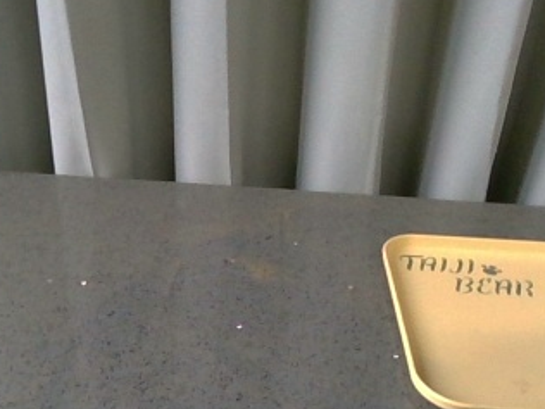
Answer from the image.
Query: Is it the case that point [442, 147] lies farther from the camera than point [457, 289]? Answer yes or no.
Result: yes
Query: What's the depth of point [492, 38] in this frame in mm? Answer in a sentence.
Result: In camera coordinates, point [492, 38] has a depth of 645 millimeters.
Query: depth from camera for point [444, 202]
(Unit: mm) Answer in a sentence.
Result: Along the camera's viewing axis, point [444, 202] is 732 millimeters out.
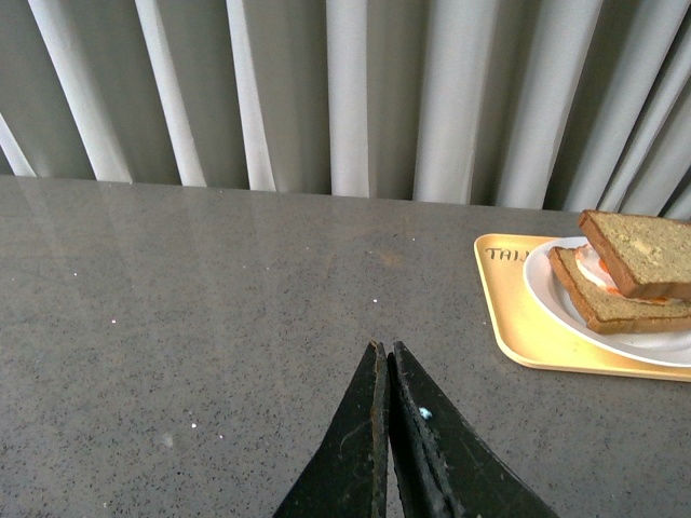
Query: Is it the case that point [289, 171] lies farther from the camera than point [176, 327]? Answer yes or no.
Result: yes
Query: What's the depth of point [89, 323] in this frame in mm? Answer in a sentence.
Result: In camera coordinates, point [89, 323] has a depth of 438 millimeters.
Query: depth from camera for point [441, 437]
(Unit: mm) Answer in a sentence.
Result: Along the camera's viewing axis, point [441, 437] is 69 millimeters out.
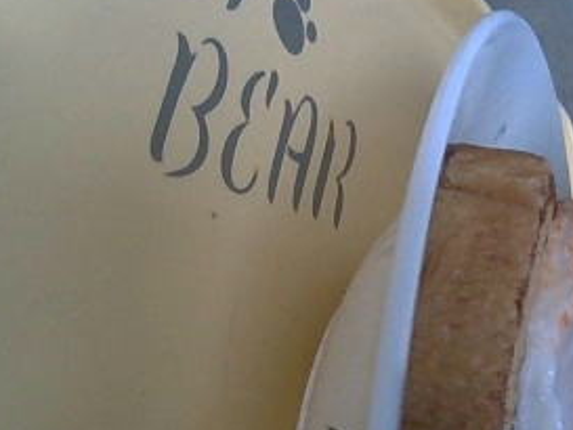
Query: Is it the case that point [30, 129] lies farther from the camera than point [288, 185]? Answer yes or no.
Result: no
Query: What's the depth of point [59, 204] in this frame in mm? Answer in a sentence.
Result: In camera coordinates, point [59, 204] has a depth of 110 millimeters.
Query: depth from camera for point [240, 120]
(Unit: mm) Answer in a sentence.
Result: Along the camera's viewing axis, point [240, 120] is 148 millimeters out.
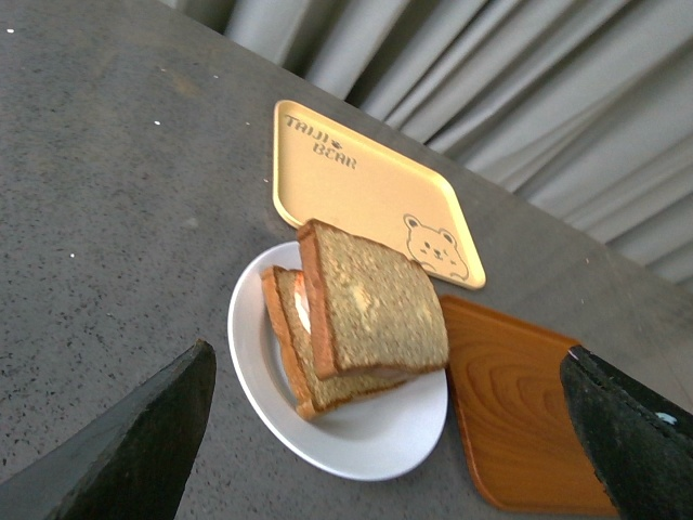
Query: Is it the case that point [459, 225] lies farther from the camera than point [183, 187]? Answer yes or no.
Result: yes
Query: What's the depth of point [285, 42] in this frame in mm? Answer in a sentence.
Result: In camera coordinates, point [285, 42] has a depth of 602 millimeters.
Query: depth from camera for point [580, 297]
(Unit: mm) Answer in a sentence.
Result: Along the camera's viewing axis, point [580, 297] is 709 millimeters out.
